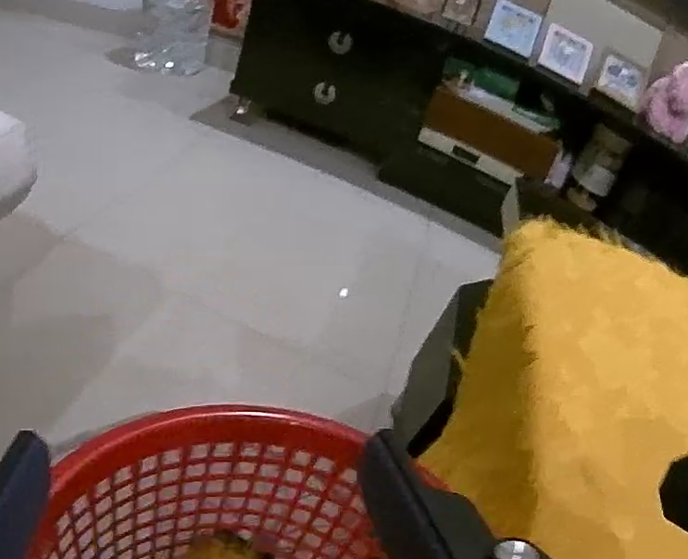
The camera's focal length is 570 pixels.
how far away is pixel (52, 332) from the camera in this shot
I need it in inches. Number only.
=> 29.1
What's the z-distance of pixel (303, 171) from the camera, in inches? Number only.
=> 54.6
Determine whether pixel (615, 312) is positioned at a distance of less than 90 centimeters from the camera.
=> Yep
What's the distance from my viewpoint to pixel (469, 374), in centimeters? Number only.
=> 48.6
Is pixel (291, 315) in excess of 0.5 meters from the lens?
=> Yep
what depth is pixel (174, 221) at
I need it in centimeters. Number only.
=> 105.3
